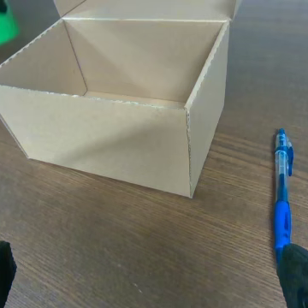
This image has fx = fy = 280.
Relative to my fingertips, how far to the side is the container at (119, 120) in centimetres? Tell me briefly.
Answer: 2.1 cm to the left or so.
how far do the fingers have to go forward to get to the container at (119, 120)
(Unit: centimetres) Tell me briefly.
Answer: Still 12.8 cm.
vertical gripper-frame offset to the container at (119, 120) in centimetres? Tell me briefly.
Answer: 0.6 cm up in the tool frame.
